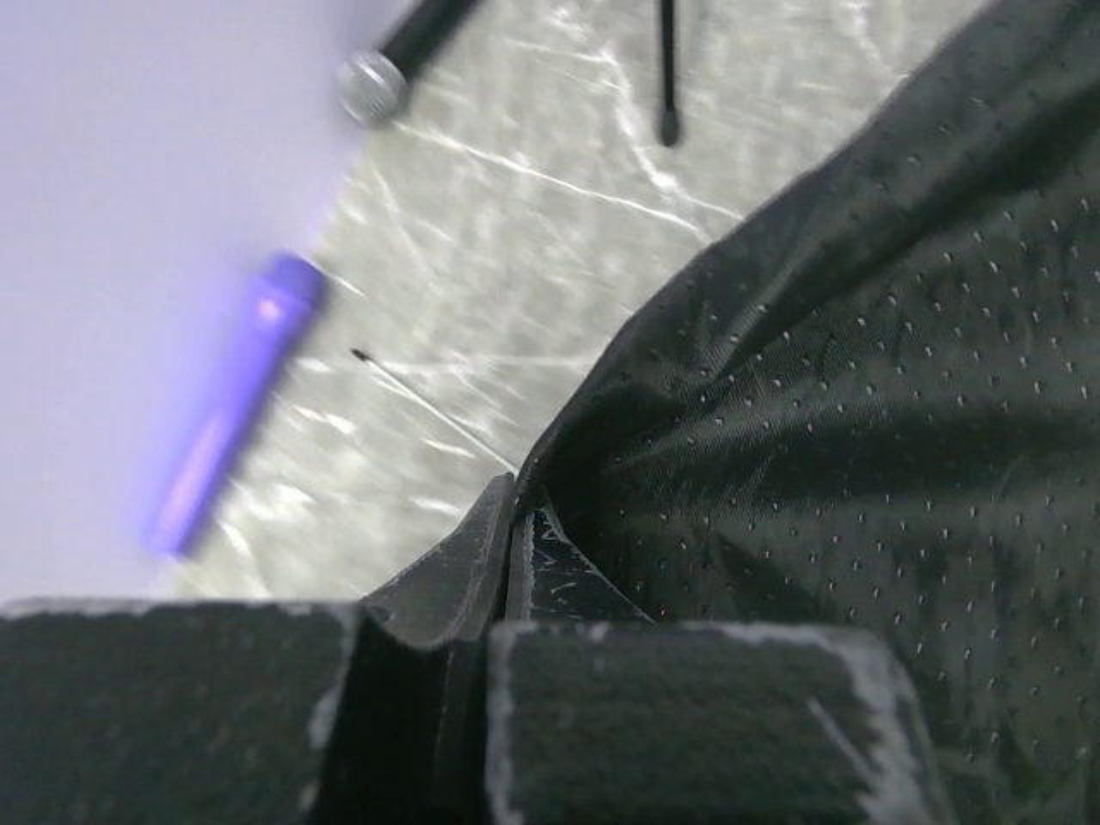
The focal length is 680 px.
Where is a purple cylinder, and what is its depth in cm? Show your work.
Location: (287, 291)
Opposite edges: (150, 545), (305, 261)
Size in the image = sqrt((305 - 150)^2 + (545 - 261)^2) = 324 px
Real size ≈ 23.1 cm
Distance = focal length * real size / size in the image = 680 * 23.1 / 324 = 48.5 cm
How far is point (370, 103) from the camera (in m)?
0.556
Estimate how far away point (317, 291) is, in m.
0.517
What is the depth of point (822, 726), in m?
0.031
